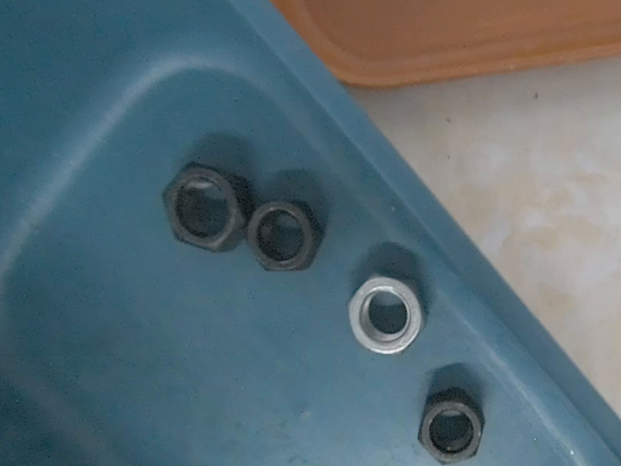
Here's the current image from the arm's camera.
Which is nearer in depth, the spot at (350, 20) or the spot at (53, 334)?

The spot at (350, 20)

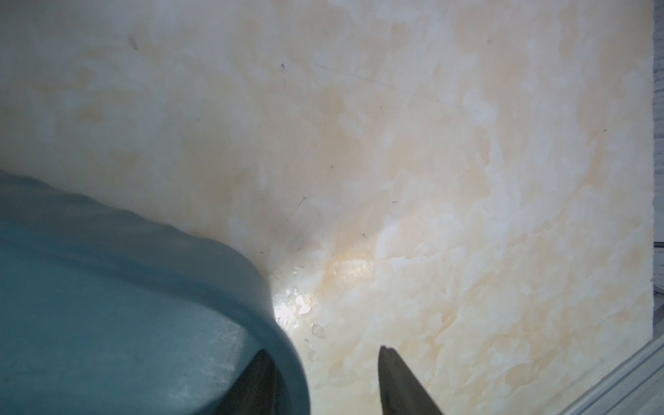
Which is nearer in depth, the spot at (221, 120) or the spot at (479, 76)?

The spot at (221, 120)

